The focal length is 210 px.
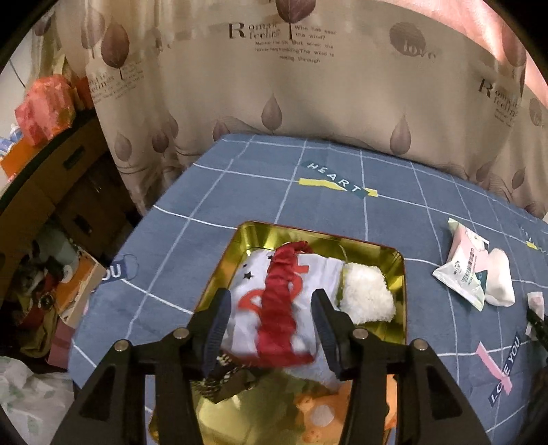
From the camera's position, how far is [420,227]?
264 mm

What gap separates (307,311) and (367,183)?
0.939 feet

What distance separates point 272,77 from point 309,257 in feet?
1.241

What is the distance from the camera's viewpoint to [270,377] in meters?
0.160

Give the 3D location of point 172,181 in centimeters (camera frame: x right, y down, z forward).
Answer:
(-33.5, -18.5, 64.4)

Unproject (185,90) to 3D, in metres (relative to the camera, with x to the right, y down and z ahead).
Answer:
(-0.196, -0.333, 0.368)

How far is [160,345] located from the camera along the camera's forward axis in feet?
0.213

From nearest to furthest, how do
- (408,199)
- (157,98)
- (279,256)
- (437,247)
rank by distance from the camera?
1. (279,256)
2. (437,247)
3. (408,199)
4. (157,98)

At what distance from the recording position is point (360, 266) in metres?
0.175

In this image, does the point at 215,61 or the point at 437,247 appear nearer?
the point at 437,247

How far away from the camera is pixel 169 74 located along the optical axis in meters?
0.319

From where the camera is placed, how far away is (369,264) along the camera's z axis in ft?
0.677

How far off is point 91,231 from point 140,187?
28.0 cm

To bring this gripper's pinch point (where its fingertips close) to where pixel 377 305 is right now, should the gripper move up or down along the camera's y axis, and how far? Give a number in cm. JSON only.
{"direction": "down", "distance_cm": 2.6}

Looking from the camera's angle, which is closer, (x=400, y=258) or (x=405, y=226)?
(x=400, y=258)

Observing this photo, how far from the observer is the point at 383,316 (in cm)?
16.0

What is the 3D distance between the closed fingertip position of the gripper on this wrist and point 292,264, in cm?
3.7

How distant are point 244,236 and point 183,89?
402 millimetres

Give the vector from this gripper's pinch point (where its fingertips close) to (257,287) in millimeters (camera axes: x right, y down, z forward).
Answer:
(-9, 3, 18)

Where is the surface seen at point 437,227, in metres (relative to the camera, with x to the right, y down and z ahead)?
(0.271, -0.014, 0.261)

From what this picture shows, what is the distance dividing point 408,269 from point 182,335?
0.255 meters

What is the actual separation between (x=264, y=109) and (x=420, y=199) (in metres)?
0.368

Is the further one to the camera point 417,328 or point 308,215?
point 308,215

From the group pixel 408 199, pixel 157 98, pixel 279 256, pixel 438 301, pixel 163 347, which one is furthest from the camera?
pixel 157 98

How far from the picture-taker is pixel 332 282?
0.481 ft

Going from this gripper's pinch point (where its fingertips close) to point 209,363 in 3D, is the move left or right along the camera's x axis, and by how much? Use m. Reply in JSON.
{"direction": "left", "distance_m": 0.024}

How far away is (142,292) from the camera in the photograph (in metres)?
0.219
